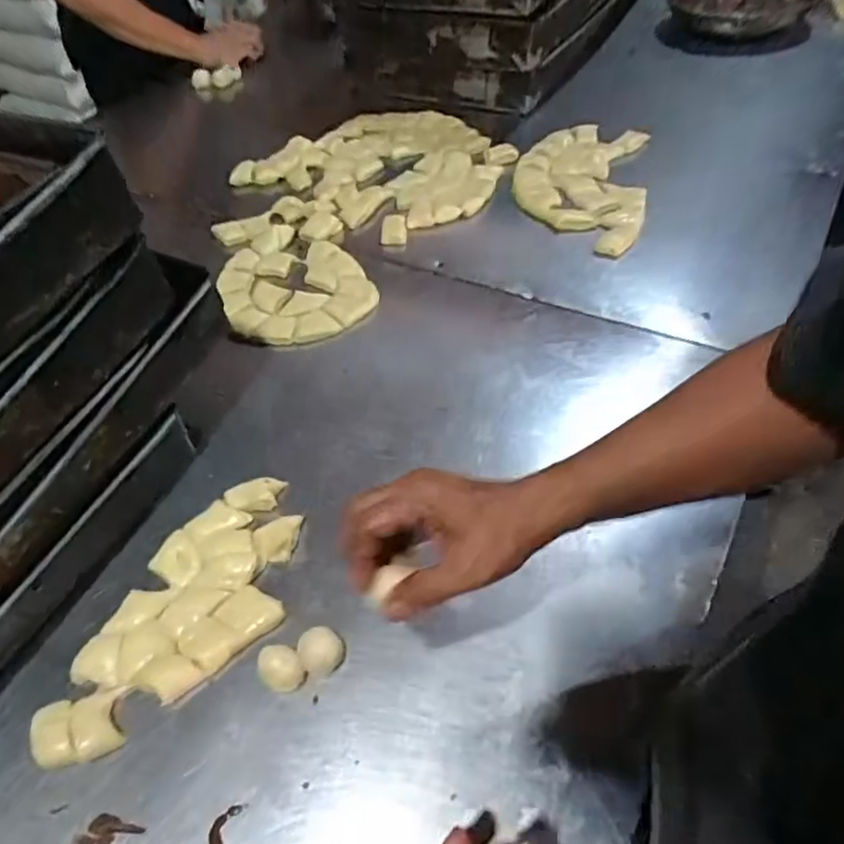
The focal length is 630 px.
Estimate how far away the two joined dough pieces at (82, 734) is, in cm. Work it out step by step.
Opposite edges: (29, 748), (118, 724)
Real span: about 7.1 cm
Span in pixels = sqrt((118 - 29)^2 + (748 - 724)^2) = 92 px
Distance = focal length * real span / span in pixels = 630 * 7.1 / 92 = 48.6 cm
